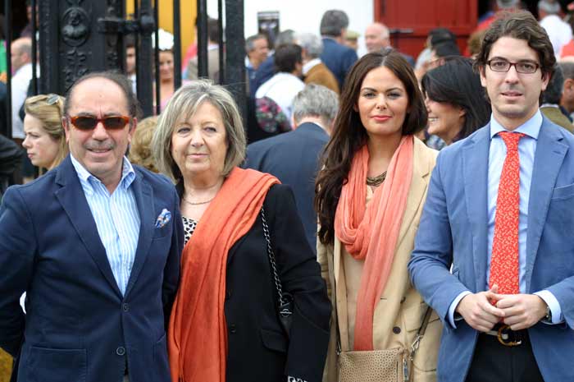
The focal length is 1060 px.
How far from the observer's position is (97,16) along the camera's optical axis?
18.0ft

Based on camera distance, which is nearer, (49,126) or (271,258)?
(271,258)

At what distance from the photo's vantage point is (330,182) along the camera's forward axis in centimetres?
472

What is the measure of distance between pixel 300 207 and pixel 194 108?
214 centimetres

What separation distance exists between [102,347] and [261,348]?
2.48ft

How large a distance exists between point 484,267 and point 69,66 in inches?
103

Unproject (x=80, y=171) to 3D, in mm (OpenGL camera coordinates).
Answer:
(-775, 74, -3977)

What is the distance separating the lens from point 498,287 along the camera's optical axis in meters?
3.95

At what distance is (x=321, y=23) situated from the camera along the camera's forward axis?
12.2 meters

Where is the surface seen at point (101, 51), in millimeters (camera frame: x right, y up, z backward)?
(-965, 724, -5492)

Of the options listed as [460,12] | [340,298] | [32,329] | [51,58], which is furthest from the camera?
[460,12]

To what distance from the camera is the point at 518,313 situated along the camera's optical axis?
3830 millimetres

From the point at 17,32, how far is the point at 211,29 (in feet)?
19.9

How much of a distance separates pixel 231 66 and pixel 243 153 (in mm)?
1564

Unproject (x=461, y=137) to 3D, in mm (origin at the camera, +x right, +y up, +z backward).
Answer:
(861, 263, -5227)

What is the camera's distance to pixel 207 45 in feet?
19.9

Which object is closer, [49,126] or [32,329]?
[32,329]

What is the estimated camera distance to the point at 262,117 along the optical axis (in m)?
8.59

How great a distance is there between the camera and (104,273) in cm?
383

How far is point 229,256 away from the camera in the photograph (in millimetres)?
4332

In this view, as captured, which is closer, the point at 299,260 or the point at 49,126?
the point at 299,260

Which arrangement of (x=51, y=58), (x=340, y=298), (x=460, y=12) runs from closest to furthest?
(x=340, y=298)
(x=51, y=58)
(x=460, y=12)

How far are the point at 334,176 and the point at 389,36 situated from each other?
10115mm
